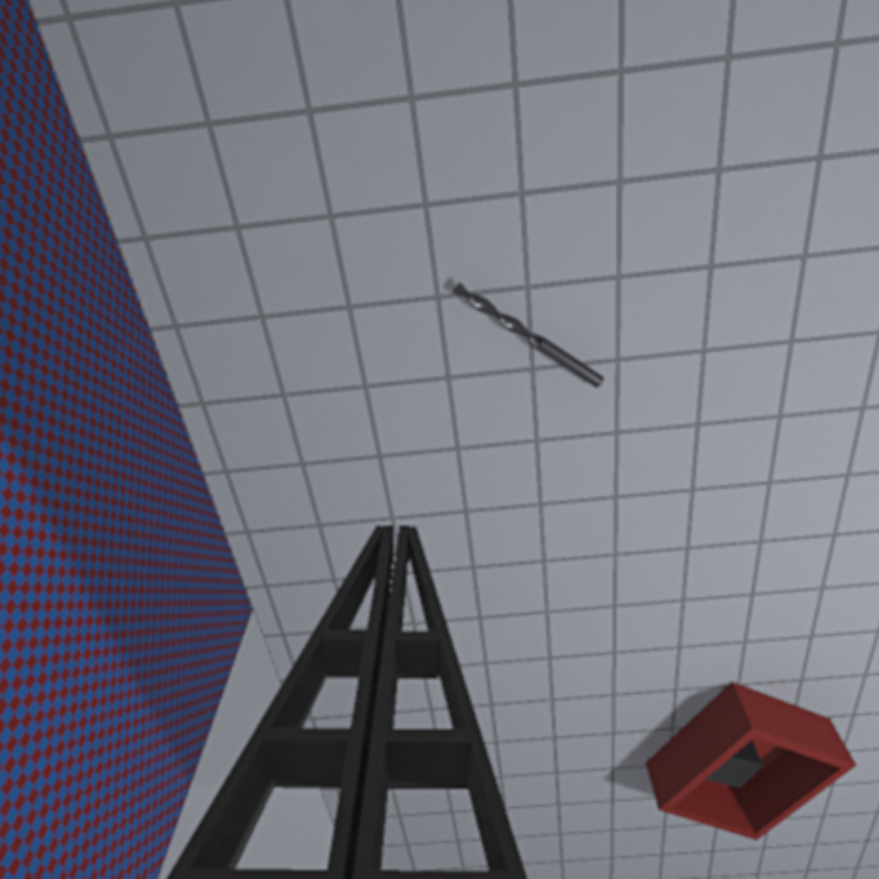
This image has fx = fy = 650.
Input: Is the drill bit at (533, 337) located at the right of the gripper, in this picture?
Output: yep
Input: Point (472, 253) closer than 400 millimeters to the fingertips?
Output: yep
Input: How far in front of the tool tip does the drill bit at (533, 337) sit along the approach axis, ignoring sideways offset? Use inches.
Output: 9.2 inches
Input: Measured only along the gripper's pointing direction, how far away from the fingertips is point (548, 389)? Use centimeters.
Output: 23.9 centimeters
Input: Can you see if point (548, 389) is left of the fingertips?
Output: nope
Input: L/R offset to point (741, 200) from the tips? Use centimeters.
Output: right 15.2 centimeters
